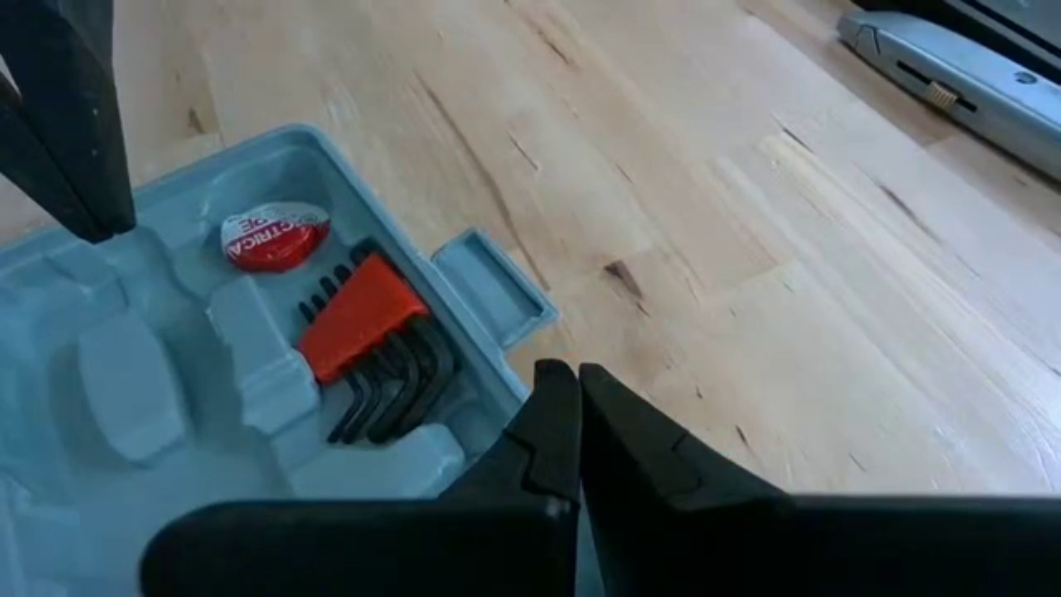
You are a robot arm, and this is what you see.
the red roll how wide
Tell me briefly. 0.034 metres
Compute the real length of the red holder. Tell me briefly. Approximately 0.036 metres.
From where this photo was taken, how far away is the red roll? Tell me briefly. Roughly 0.178 metres from the viewpoint.
Checking: how far is the utility knife from my camera right now? Tell me briefly. 0.224 metres.
